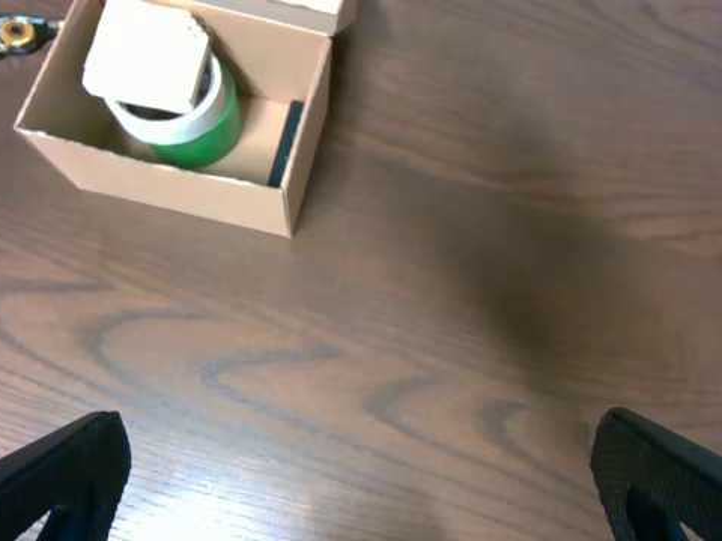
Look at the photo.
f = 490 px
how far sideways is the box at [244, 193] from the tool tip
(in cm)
Left: 8.2 cm.
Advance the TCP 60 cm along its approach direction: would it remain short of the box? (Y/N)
N.
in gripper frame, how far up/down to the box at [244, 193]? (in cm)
Down: 2.4 cm.
